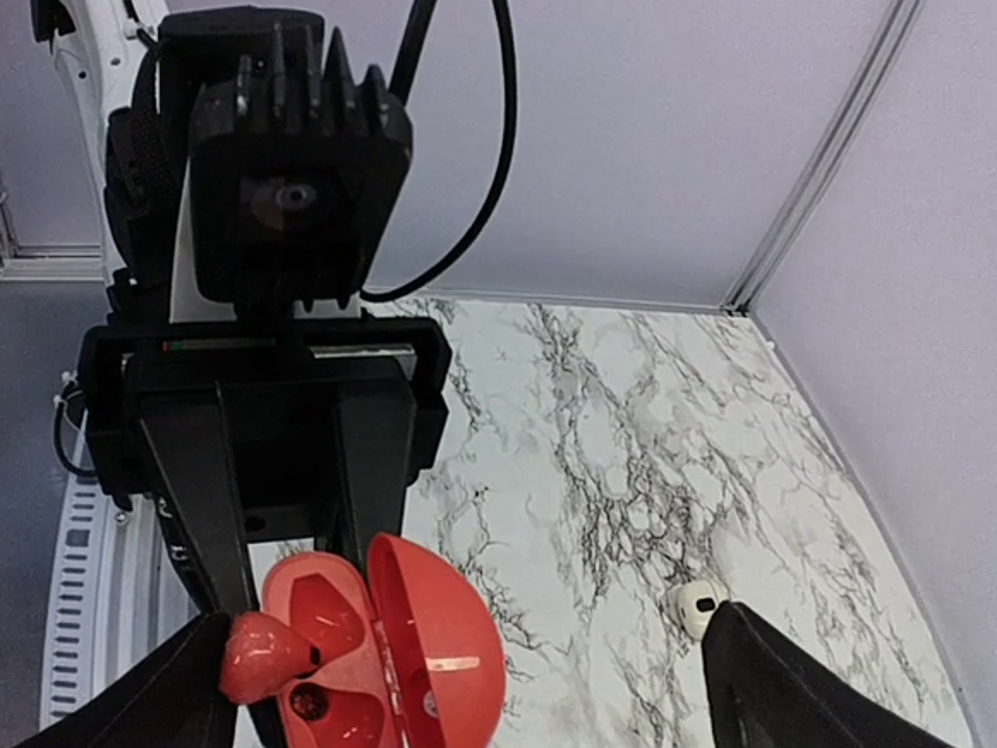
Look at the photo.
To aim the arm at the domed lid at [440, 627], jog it 0.2 inches left and 0.3 inches up.
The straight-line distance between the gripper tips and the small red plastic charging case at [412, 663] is 0.5 inches.
